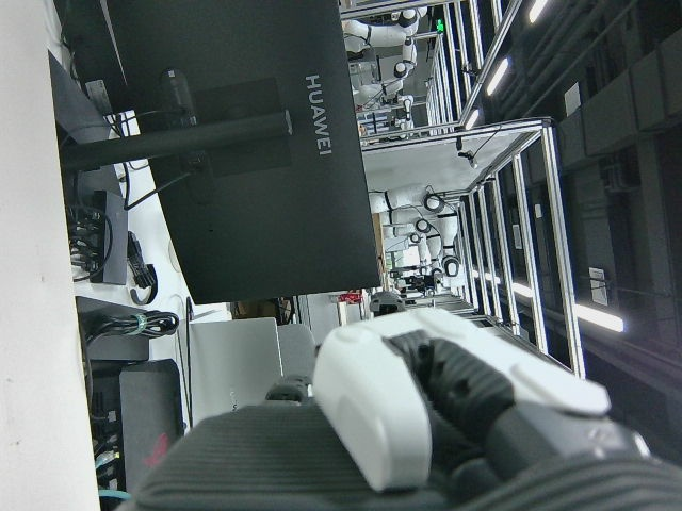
pixel (431, 433) camera distance: 3.4 inches
the black monitor at (256, 161) vs pixel (238, 325) farther: Pixel (238, 325)
pixel (250, 180) range from camera: 28.1 inches
camera range to pixel (478, 366): 3.7 inches
pixel (19, 37) range from camera: 20.8 inches
viewer distance to pixel (323, 381): 4.0 inches
distance from the black monitor at (256, 161) to pixel (238, 325): 13.9 inches
range to pixel (157, 122): 28.4 inches
